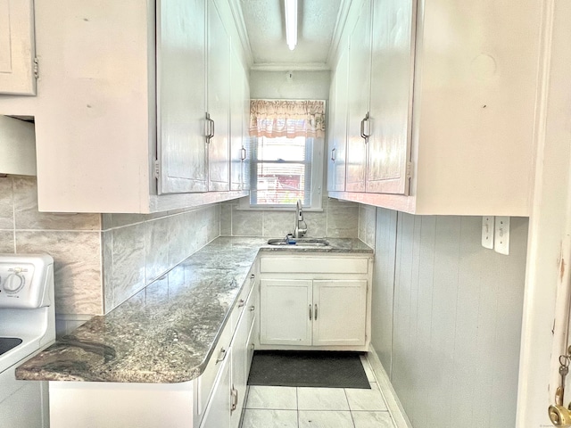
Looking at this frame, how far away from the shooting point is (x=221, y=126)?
1831 mm

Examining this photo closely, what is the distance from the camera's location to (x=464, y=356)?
1.22m

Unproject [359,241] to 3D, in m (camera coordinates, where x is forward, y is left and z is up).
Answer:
(3.05, -0.70, -0.26)

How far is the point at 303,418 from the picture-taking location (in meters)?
1.94

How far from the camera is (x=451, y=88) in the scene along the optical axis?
0.88 m

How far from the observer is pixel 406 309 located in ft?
6.02

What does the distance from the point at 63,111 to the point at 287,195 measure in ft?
8.02

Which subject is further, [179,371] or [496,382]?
[496,382]

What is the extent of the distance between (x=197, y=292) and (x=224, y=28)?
148cm

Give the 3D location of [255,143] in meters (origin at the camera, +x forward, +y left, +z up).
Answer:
(3.23, 0.30, 0.71)

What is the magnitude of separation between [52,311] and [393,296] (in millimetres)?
1779

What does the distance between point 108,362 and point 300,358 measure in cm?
200

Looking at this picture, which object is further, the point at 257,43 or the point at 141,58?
the point at 257,43

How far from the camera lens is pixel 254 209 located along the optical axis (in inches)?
127

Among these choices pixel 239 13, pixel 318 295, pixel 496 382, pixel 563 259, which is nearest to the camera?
pixel 563 259

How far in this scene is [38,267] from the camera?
1008mm

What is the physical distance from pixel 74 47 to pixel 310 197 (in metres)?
2.51

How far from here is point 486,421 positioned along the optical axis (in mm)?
1090

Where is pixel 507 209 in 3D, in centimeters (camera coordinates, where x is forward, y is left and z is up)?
(89, -61, 1)

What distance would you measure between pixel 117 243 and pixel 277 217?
204 cm

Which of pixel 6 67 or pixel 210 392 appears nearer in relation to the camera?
pixel 6 67

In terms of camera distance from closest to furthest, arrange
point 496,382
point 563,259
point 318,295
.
1. point 563,259
2. point 496,382
3. point 318,295

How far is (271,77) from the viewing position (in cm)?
319
